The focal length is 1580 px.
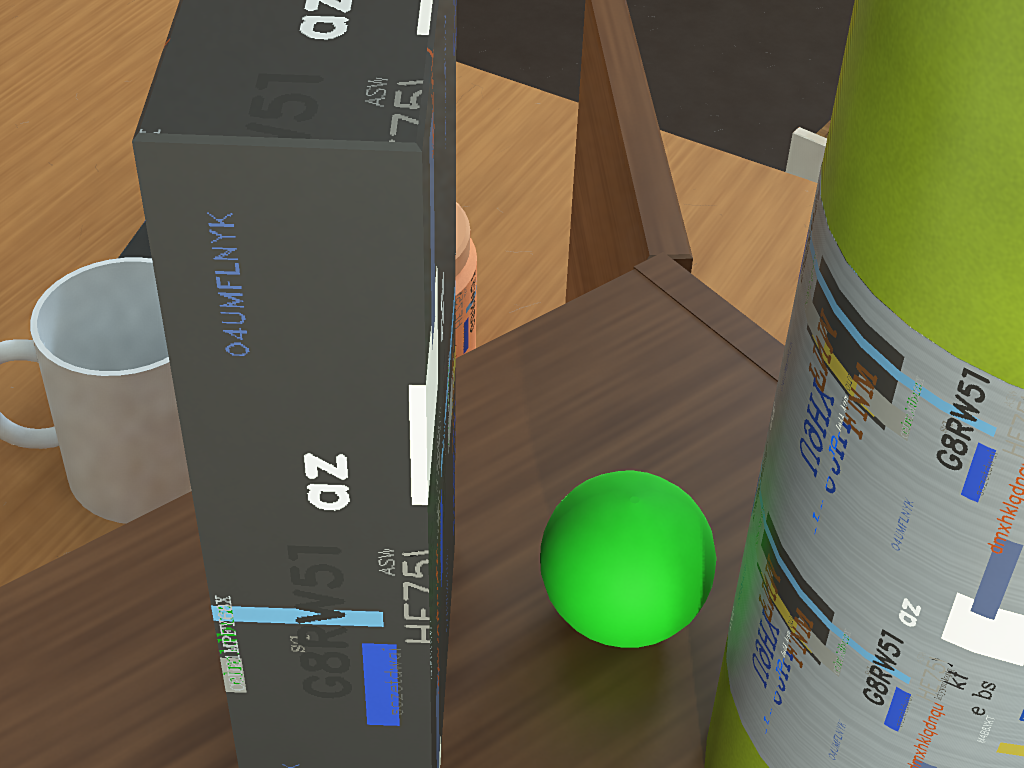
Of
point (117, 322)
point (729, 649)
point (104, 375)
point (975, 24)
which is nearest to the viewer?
point (975, 24)

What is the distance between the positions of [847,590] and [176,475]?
0.551 metres

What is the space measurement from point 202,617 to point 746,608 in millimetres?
139

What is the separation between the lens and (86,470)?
754mm

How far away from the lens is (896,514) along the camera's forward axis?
233 millimetres

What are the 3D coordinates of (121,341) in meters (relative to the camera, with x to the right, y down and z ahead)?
(-0.196, -0.021, 0.793)

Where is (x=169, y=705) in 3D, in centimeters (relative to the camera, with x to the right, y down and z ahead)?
(-7.6, 7.1, 35.0)

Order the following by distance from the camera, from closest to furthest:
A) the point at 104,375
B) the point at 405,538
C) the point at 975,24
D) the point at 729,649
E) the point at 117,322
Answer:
the point at 975,24 < the point at 405,538 < the point at 729,649 < the point at 104,375 < the point at 117,322

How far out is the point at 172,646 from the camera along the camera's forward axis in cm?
36.1

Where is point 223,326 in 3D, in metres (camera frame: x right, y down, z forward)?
(-0.040, -0.008, 0.219)

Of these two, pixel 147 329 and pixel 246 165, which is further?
pixel 147 329

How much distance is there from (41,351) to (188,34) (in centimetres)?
52.8

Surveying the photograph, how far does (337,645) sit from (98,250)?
698 mm

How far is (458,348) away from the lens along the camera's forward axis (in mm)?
800

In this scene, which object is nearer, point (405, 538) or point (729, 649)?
point (405, 538)

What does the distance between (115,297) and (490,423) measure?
0.408 metres

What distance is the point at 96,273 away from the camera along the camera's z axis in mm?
759

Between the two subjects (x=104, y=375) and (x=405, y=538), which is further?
(x=104, y=375)

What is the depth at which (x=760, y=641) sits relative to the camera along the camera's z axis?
285mm

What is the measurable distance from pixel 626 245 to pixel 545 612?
16.8 cm

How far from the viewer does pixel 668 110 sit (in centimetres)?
237.8

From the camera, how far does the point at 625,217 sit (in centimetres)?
50.4

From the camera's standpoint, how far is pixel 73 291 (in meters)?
0.757
